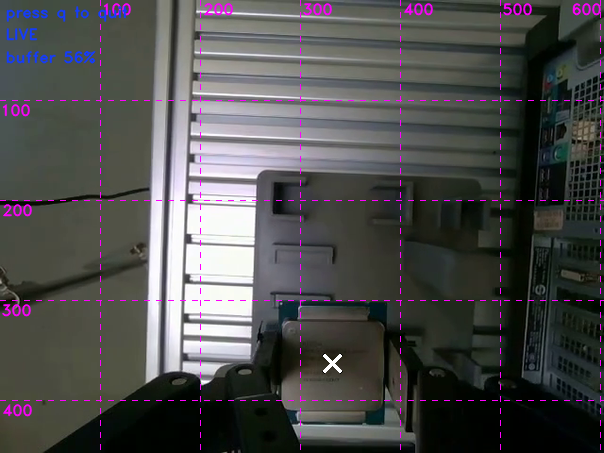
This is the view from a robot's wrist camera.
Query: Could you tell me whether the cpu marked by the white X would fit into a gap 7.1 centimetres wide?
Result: yes
